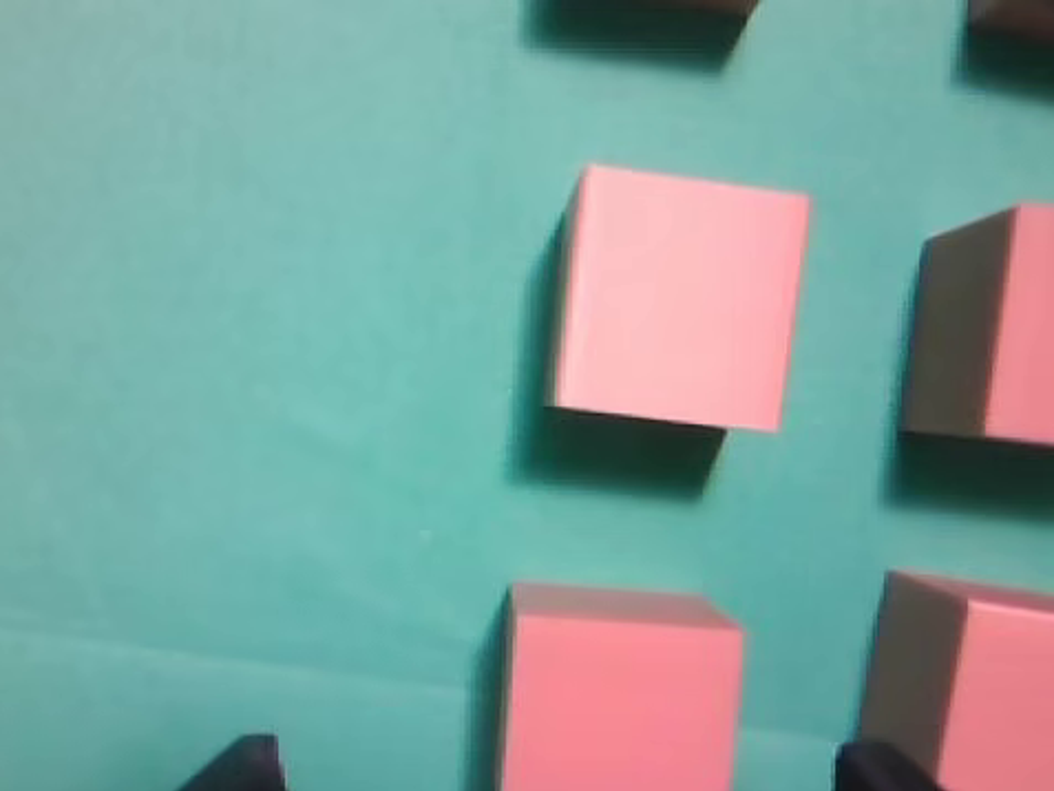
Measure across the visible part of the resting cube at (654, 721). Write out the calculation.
Real span ~ 3.0 cm
Edge pixels: (506, 712), (735, 727)
Span in the image = sqrt((735 - 506)**2 + (727 - 712)**2) = 229 px
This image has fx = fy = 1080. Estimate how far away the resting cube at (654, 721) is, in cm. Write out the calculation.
Distance from the camera = focal length * real span / span in the image = 1080 * 3.0 / 229 = 14.1 cm
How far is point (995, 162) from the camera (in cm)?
16.8
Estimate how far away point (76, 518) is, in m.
0.163
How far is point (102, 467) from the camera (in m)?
0.163
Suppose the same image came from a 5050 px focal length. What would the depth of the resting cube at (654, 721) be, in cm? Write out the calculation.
Distance from the camera = focal length * real span / span in the image = 5050 * 3.0 / 229 = 66.2 cm
